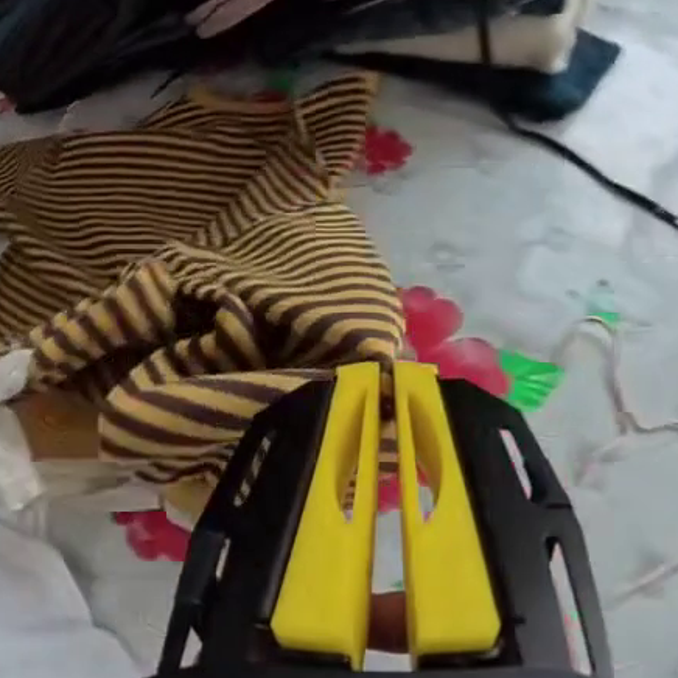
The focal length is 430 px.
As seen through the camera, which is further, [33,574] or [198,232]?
[198,232]

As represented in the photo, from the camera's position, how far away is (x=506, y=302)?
385 millimetres

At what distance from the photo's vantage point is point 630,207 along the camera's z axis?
405 mm

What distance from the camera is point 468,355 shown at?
1.217 feet

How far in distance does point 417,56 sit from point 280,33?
0.552 ft

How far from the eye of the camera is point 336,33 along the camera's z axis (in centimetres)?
45.2

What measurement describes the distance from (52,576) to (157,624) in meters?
0.114

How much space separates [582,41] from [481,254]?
0.396 meters

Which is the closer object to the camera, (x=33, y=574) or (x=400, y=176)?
(x=33, y=574)

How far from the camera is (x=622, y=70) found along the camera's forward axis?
0.478 m

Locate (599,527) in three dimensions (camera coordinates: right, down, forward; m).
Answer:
(0.220, 0.158, 0.305)

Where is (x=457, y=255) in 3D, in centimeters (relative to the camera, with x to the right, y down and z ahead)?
(11.4, -8.1, 40.7)

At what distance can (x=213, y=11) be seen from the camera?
42.8 cm

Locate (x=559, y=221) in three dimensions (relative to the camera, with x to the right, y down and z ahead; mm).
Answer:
(226, -125, 409)

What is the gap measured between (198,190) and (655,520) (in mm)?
572

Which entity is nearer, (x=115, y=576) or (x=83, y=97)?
(x=115, y=576)

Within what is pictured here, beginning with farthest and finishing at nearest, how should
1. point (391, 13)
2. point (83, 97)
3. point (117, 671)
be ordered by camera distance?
point (83, 97), point (391, 13), point (117, 671)

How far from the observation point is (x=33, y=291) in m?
0.436

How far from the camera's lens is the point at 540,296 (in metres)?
0.383

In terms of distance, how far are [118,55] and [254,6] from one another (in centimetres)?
28.3

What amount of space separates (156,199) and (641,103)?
0.635m

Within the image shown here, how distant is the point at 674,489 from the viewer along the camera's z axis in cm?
30.5

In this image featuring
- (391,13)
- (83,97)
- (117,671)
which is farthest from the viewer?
(83,97)
